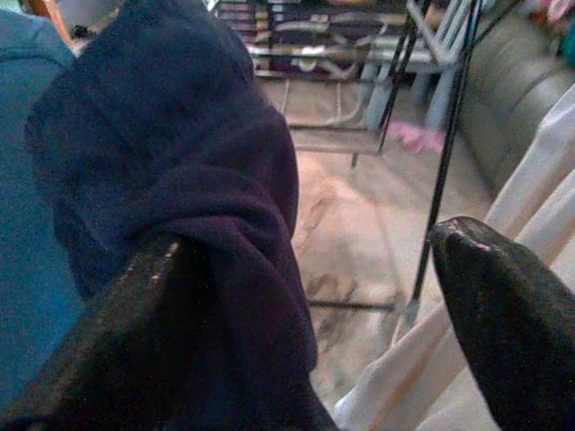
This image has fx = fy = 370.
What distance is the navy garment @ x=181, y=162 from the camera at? 9.3 cm.
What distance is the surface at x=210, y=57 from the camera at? 9.8 cm.
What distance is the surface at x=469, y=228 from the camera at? 8.5 cm.
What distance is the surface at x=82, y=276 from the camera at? 9.9 cm.
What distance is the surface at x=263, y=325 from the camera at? 8.0 cm.
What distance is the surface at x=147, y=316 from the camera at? 6.1 cm.
